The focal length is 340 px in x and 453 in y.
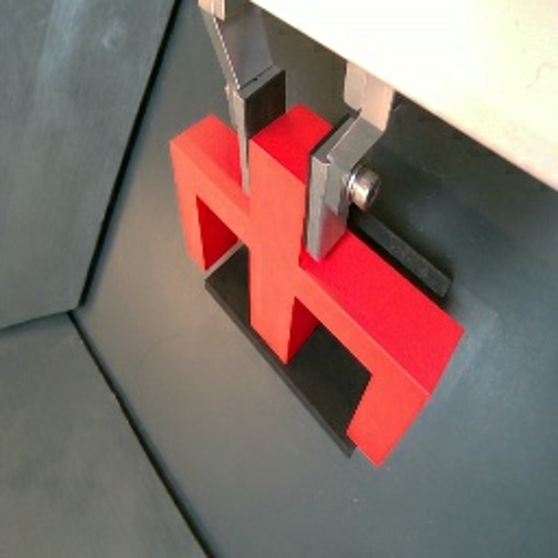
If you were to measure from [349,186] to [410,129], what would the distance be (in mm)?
109

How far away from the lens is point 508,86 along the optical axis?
0.202ft

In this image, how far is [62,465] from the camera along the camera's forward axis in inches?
11.51

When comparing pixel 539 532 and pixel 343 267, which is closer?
pixel 343 267

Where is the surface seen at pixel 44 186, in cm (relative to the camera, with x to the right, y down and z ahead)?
(-20.7, -6.3, 30.5)

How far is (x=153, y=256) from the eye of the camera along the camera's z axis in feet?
0.99

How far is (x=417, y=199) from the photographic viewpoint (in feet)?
0.64

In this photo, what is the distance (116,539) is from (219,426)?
0.11 metres

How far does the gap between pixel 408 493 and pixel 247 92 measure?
0.19 m

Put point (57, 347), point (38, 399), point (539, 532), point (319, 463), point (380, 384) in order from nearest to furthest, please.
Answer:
1. point (380, 384)
2. point (539, 532)
3. point (319, 463)
4. point (38, 399)
5. point (57, 347)

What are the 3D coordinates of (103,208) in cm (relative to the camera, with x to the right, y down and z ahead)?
(-15.9, -5.0, 31.7)

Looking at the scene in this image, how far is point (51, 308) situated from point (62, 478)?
0.13 m

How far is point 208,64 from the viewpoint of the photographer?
26.9 centimetres

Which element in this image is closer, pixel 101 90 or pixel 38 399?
pixel 101 90

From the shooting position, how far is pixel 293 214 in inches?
5.22

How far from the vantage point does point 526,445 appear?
17.1cm

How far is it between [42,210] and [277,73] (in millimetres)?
282

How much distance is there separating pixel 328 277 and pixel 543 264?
11.4cm

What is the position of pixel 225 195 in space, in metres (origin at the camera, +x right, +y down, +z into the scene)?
(-0.023, -0.030, 0.165)

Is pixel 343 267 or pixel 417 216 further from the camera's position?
pixel 417 216

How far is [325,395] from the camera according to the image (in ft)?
0.63

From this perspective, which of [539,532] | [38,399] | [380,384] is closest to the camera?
[380,384]

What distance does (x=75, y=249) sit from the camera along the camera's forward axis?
0.33 metres
